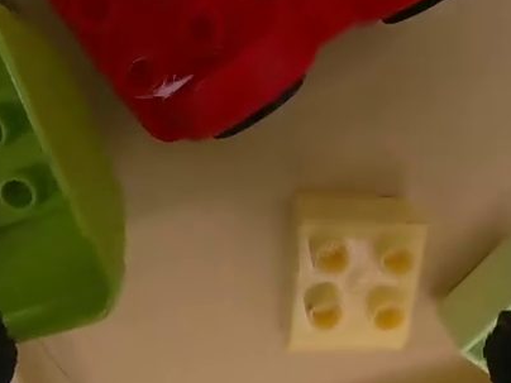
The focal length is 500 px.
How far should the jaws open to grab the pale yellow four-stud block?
3 centimeters
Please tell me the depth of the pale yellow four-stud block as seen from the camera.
13 centimeters
